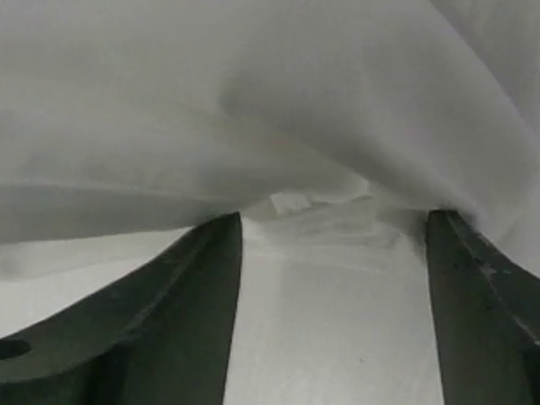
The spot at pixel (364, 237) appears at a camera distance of 16.3cm.
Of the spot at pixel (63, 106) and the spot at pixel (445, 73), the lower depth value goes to the spot at pixel (445, 73).
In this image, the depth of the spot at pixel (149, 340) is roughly 8.4cm.
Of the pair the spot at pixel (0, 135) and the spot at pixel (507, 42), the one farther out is the spot at pixel (0, 135).
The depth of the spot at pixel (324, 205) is 15.8cm.
